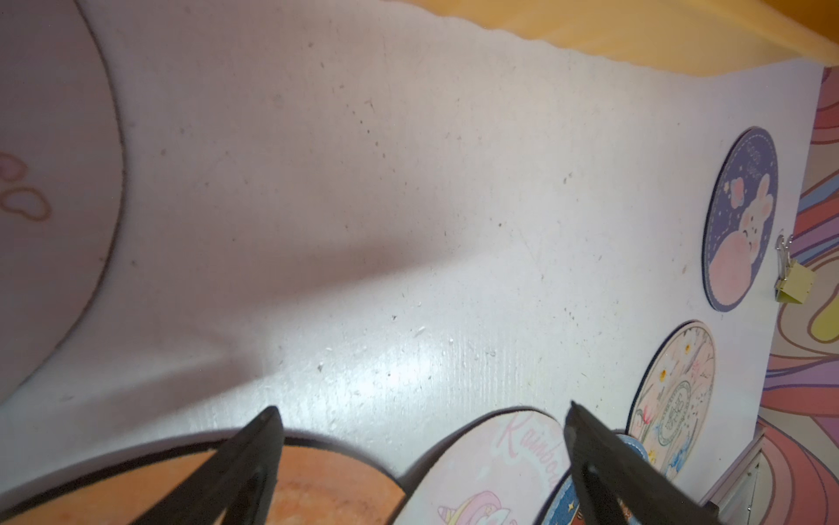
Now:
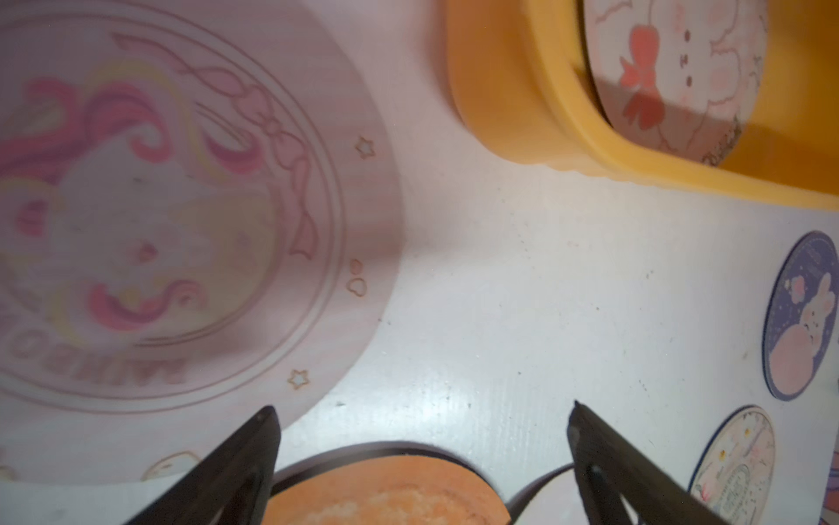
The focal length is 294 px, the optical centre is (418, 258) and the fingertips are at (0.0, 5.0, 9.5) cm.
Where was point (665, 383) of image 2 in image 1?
[597, 307]
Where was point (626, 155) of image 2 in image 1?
out of view
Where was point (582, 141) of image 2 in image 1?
out of view
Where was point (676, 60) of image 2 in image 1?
out of view
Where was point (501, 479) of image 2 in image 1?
[389, 450]
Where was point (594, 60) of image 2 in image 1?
out of view
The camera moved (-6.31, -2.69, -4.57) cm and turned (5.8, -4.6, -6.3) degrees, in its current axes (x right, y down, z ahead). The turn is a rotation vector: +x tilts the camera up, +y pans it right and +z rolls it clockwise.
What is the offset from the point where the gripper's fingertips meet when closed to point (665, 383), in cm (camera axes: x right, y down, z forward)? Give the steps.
In image 1: (597, 307)
Lens distortion: small
With the camera's turn undone = (597, 307) rotated by (-5.8, 4.6, 6.3) degrees = (628, 364)
Disparity in x = 628 - 665 = -37 px
Pixels from centre = 628 - 418 = 210 px
Depth = (focal length × move right - pixels from centre × move ahead) / disparity = (294 × (-6.31) - 210 × (-4.57)) / (-37) = (-1855.14 - (-959.7)) / (-37) = -895.44 / (-37) = 24.2 cm
Right of the camera ≈ 20.4 cm
Down from the camera ≈ 9.6 cm
Offset = (right, down, depth) - fingertips = (20.4, 9.6, 24.2) - (0.0, 5.0, 9.5) = (20.4, 4.6, 14.7) cm
Between the fingers? no
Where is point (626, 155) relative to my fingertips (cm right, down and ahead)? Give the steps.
In image 1: out of view, so can't triangulate
Estimated depth ≈ 8.4 cm
Right of the camera ≈ 6.0 cm
Down from the camera ≈ -2.8 cm
Offset = (right, down, depth) - fingertips = (6.0, -2.8, 8.4) - (0.0, 5.0, 9.5) = (6.0, -7.8, -1.1) cm
Between the fingers? no
